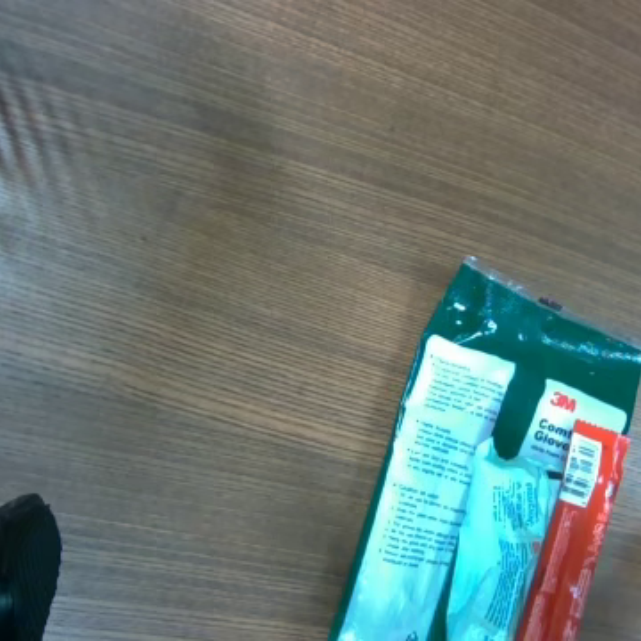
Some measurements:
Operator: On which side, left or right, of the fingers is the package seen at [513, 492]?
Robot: right
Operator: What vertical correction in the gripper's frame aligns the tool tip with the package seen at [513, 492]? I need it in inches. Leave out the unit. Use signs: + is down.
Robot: 5.4
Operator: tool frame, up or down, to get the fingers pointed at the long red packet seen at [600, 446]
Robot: down
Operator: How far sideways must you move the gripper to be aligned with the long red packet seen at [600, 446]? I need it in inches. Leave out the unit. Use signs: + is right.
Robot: 4.7
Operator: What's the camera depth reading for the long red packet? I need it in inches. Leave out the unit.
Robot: 12.7
